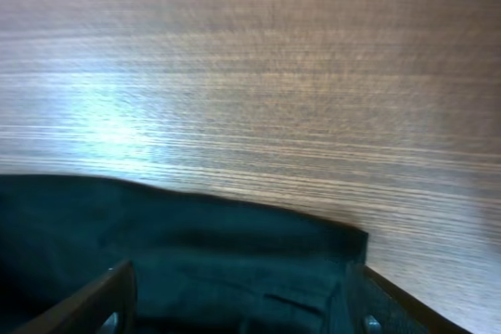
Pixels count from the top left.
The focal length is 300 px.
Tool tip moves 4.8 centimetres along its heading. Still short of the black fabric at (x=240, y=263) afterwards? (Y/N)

Y.

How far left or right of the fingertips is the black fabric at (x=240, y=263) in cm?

0.5 centimetres to the left.

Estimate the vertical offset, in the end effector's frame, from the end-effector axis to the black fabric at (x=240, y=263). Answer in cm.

7.7 centimetres down.

